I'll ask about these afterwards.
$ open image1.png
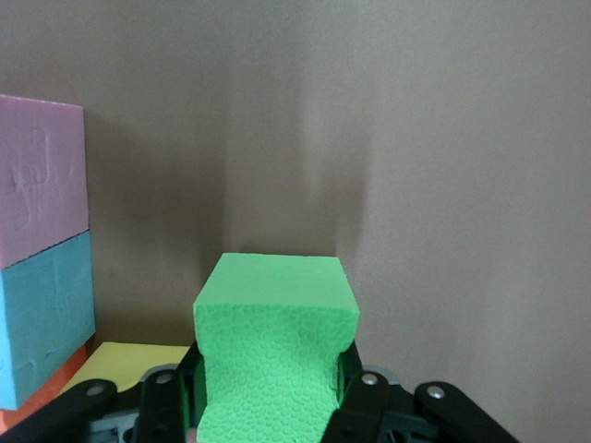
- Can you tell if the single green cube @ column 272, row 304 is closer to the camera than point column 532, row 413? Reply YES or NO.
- YES
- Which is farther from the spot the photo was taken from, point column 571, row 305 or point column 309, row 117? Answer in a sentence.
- Comparing point column 309, row 117 and point column 571, row 305, the more distant object is point column 571, row 305.
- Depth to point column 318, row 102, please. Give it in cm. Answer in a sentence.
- The camera sees point column 318, row 102 at a depth of 16.9 cm.
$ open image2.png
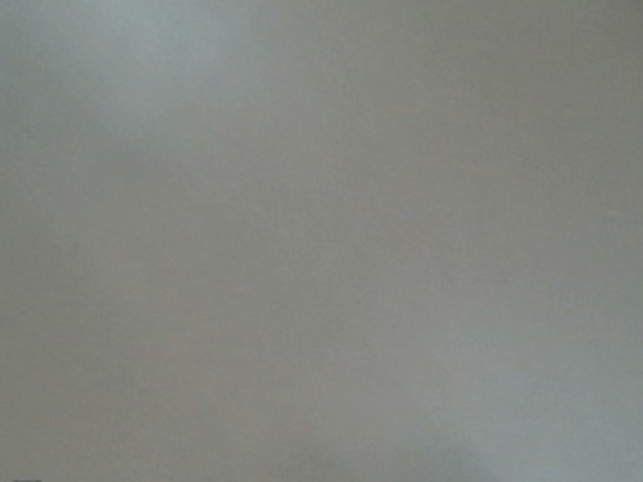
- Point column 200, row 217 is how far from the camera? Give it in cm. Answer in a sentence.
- From the viewpoint of this photo, point column 200, row 217 is 50.3 cm away.
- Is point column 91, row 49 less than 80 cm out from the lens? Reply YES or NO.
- YES
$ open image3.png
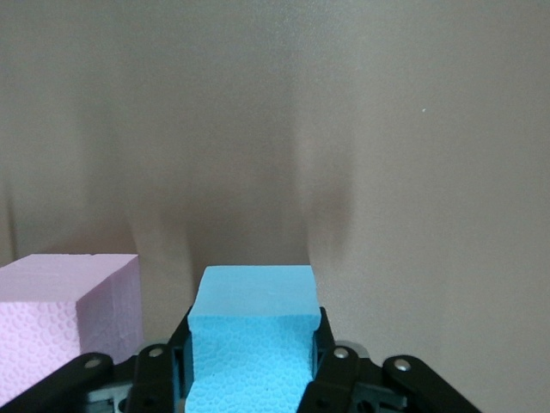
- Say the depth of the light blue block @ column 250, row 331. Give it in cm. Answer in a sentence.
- The camera is separated from the light blue block @ column 250, row 331 by 13.7 cm.
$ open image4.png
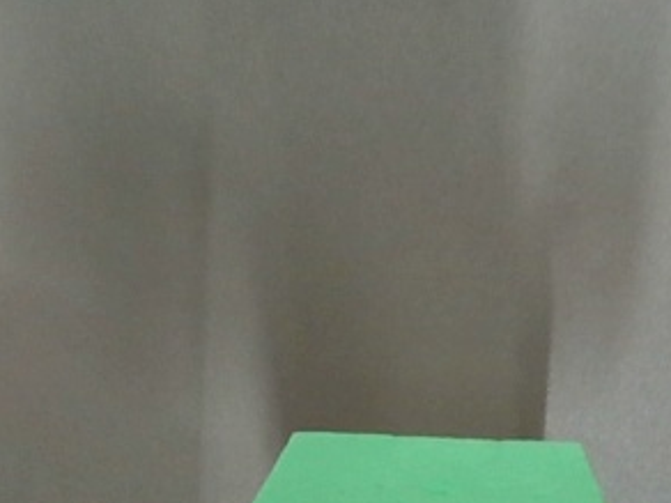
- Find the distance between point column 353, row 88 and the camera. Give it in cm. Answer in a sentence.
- From the viewpoint of this photo, point column 353, row 88 is 20.7 cm away.
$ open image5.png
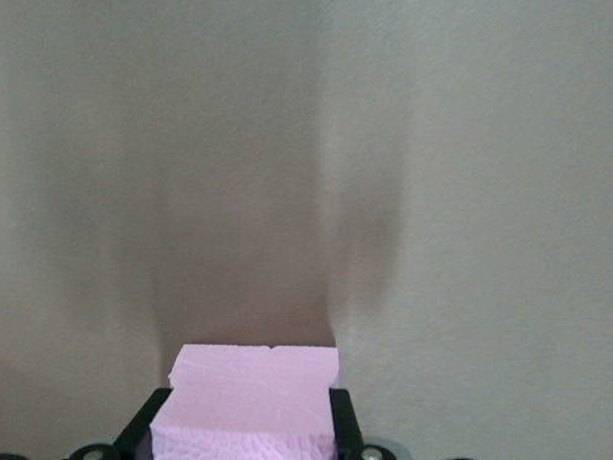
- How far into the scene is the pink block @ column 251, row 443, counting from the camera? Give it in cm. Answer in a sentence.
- The z-distance from the camera to the pink block @ column 251, row 443 is 12.5 cm.
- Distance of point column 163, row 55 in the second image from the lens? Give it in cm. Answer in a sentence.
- Looking through the camera, point column 163, row 55 in the second image is about 50.1 cm away.
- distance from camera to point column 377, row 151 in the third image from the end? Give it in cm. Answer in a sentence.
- Point column 377, row 151 in the third image from the end has a depth from the camera of 17.7 cm.
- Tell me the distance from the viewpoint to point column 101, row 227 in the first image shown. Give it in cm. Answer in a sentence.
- Looking through the camera, point column 101, row 227 in the first image shown is about 18.3 cm away.
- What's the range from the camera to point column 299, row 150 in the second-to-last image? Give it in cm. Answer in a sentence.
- The camera depth at point column 299, row 150 in the second-to-last image is 21.1 cm.
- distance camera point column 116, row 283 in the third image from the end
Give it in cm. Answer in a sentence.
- Measured from the camera, point column 116, row 283 in the third image from the end is 15.9 cm away.
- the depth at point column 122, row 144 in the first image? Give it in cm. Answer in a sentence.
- From the lens, point column 122, row 144 in the first image is about 17.2 cm away.
